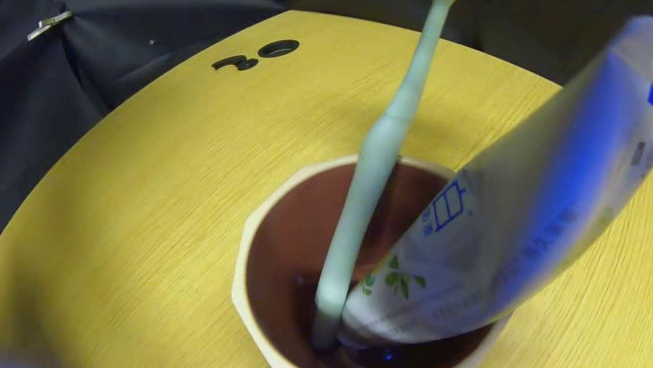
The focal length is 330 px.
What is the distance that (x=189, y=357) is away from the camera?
0.543 feet

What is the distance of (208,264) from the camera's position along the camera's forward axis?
208 millimetres

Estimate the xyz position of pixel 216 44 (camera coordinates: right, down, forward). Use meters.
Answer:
(-0.191, -0.276, 0.481)

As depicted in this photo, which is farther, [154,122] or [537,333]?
[154,122]

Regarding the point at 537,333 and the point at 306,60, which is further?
the point at 306,60

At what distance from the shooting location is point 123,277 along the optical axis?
214 mm

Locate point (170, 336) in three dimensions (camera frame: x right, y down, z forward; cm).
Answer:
(-11.1, 11.0, 17.7)

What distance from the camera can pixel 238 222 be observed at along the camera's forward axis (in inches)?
8.94

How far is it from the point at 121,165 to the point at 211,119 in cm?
11.8

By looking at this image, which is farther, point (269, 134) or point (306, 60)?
point (306, 60)

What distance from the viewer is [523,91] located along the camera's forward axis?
277mm

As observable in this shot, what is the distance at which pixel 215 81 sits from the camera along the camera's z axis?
0.38 meters

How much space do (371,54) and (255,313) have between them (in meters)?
0.36

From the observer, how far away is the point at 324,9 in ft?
1.50

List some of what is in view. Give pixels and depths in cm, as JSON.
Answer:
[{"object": "cup", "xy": [269, 340], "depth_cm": 7.7}, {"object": "toothbrush", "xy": [380, 150], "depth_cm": 10.0}]

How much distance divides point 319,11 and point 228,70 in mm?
210

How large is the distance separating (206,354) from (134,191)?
0.19 metres

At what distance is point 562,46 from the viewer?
23.1 centimetres
